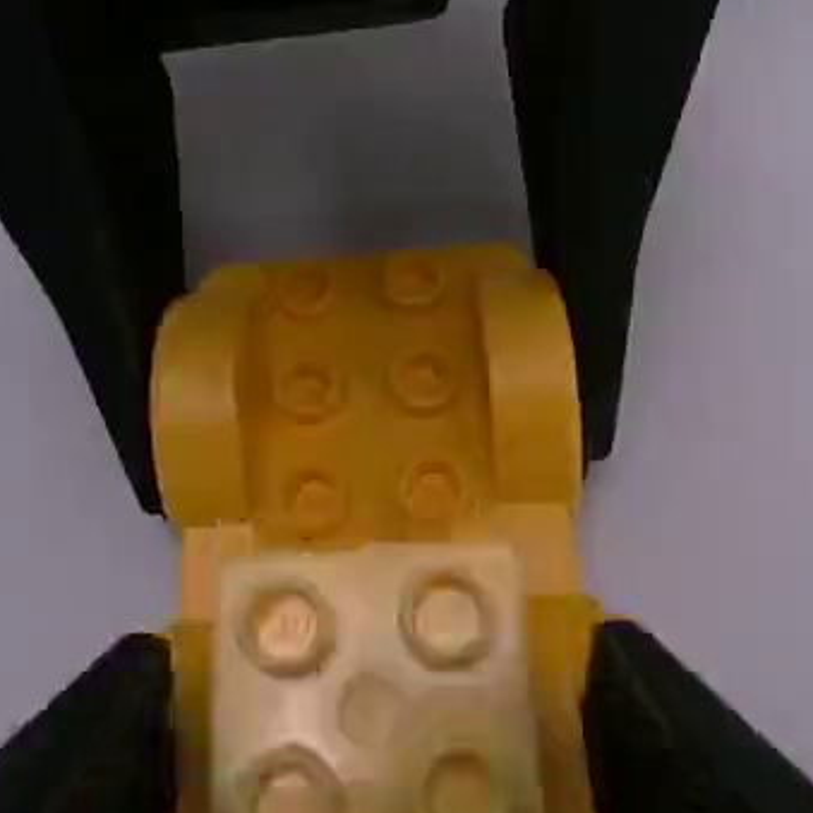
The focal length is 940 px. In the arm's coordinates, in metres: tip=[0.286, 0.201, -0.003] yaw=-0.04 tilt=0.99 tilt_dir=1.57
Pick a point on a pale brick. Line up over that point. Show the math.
Pale brick: at (370, 713)
Where the gripper would land: (385, 685)
Offset right in the picture ≈ -0.002 m
Offset up in the picture ≈ -0.003 m
Picture right, in the arm's axes = (cos(yaw), sin(yaw)) = (cos(-0.04), sin(-0.04)) = (0.999, -0.040)
Picture up, in the arm's axes = (-sin(yaw), cos(yaw)) = (0.040, 0.999)
Move = offset right × picture right + offset up × picture up = -0.002 × (0.999, -0.040) + (-0.003) × (0.040, 0.999) = (-0.002, -0.003) m
Target = tip + move = (0.286, 0.201) + (-0.002, -0.003) = (0.284, 0.198) m
Distance to move = √((-0.002)² + (-0.003)²) = 0.004 m
Lined up to begin with (within 0.02 m)? 0.004 < 0.02, so yes
